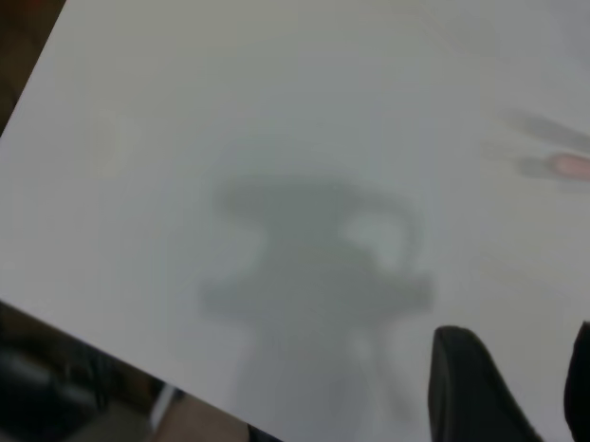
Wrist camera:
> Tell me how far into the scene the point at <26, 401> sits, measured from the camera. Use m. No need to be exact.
1.16 metres
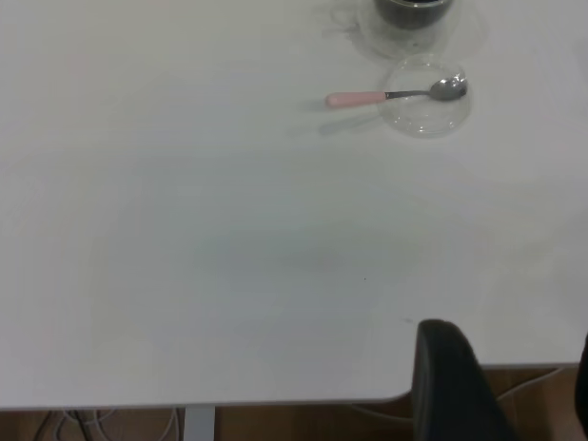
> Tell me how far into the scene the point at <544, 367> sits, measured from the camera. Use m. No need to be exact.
0.46 metres
